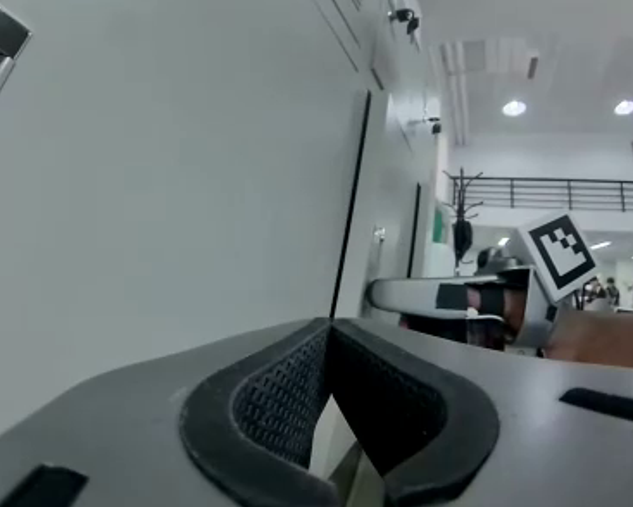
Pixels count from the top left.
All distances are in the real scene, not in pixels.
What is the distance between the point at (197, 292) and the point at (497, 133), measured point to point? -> 279.8 inches
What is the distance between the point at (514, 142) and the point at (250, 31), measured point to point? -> 279.4 inches
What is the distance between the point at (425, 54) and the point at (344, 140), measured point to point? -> 22.4 inches
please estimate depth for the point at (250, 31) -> 4.2 inches
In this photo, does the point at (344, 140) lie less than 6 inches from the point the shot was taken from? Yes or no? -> no
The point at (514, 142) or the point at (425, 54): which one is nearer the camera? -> the point at (425, 54)
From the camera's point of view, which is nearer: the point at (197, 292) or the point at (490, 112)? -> the point at (197, 292)
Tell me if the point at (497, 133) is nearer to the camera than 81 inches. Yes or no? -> no
